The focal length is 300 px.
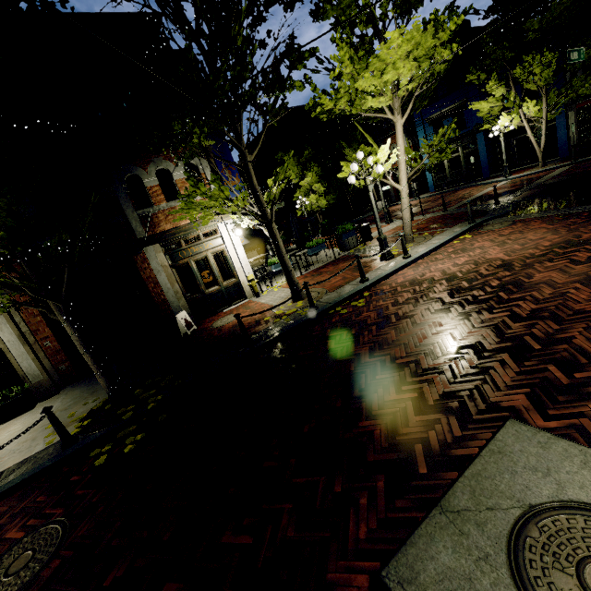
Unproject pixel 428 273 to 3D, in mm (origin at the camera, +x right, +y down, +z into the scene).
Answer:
(3676, -598, 8141)

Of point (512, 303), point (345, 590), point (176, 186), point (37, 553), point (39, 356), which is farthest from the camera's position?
point (176, 186)

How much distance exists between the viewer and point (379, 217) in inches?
969

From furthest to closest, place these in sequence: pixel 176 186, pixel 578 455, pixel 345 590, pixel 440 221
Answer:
pixel 440 221, pixel 176 186, pixel 578 455, pixel 345 590

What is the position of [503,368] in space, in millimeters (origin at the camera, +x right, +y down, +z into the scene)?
(2729, 962, 3873)

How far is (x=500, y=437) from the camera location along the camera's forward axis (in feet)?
9.80

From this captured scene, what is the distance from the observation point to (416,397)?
12.9 ft

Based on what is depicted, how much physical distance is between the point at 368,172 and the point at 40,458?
10.8m

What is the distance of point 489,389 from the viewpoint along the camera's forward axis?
3631 mm

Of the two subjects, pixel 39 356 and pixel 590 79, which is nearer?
pixel 39 356

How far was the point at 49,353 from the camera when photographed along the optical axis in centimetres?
892

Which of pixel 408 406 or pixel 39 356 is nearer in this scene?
pixel 408 406

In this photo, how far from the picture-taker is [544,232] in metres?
8.15

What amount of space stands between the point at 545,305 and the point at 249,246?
11.1 meters

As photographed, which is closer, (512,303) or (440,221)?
(512,303)

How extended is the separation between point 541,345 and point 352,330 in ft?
10.6

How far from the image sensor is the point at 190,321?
1040cm

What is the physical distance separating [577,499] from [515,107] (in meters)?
22.8

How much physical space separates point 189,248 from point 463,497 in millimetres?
10499

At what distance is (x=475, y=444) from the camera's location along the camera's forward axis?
119 inches

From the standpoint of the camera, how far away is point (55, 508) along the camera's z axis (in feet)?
14.0

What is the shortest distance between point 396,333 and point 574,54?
50.2 ft

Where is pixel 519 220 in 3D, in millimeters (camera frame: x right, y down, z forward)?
(7620, -2561, 10055)
